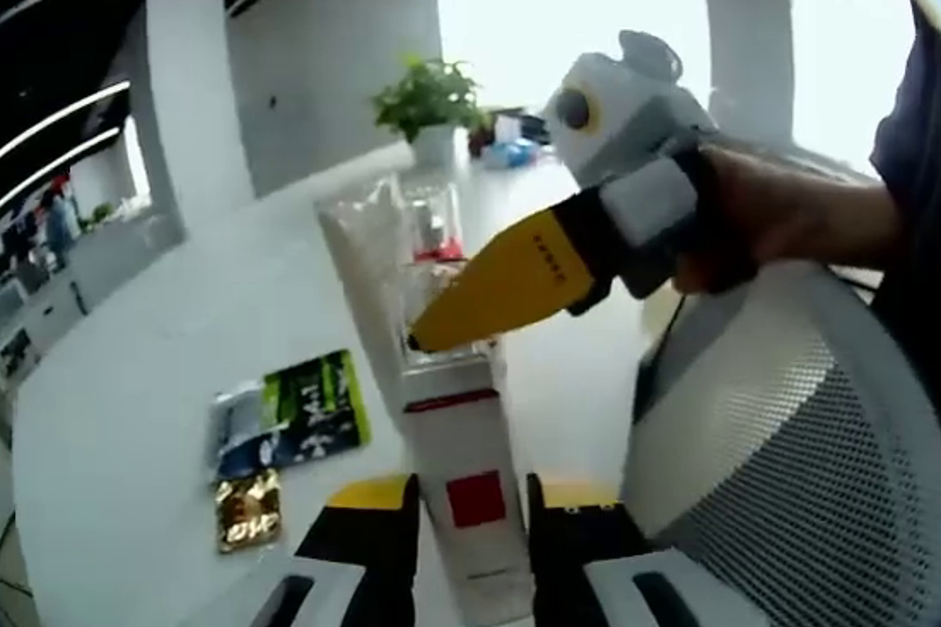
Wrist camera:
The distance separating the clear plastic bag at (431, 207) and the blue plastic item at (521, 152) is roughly 81.4 cm.
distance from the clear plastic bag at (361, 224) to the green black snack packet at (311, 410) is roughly 19.8 cm
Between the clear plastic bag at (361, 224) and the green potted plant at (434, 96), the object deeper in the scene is the green potted plant.
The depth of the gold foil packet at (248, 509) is 20.8 cm.
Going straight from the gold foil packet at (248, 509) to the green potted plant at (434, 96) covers 104.2 cm.
